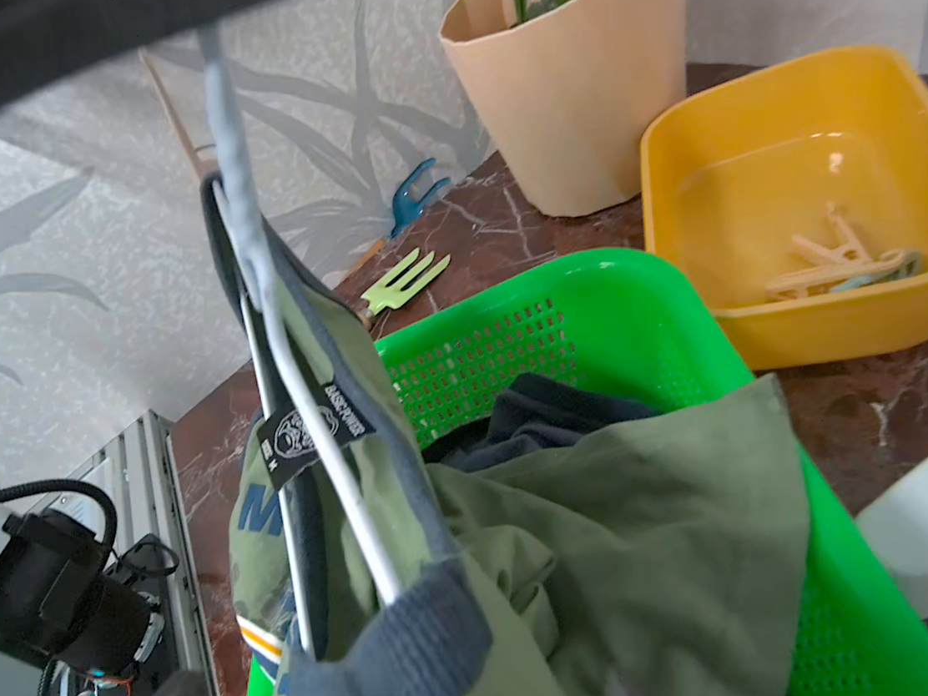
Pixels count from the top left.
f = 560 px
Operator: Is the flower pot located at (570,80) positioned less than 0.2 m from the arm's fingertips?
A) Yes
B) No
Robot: B
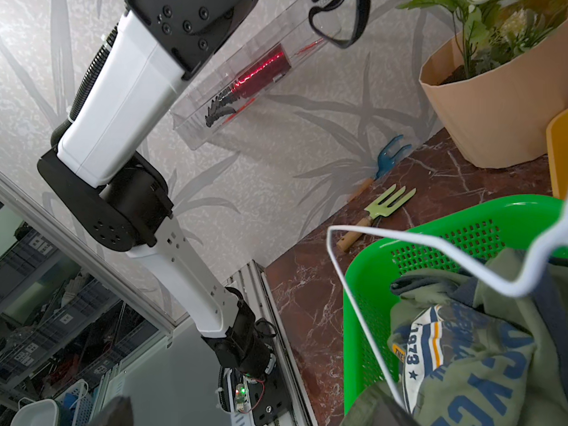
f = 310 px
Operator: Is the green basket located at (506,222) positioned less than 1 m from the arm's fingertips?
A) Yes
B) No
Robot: A
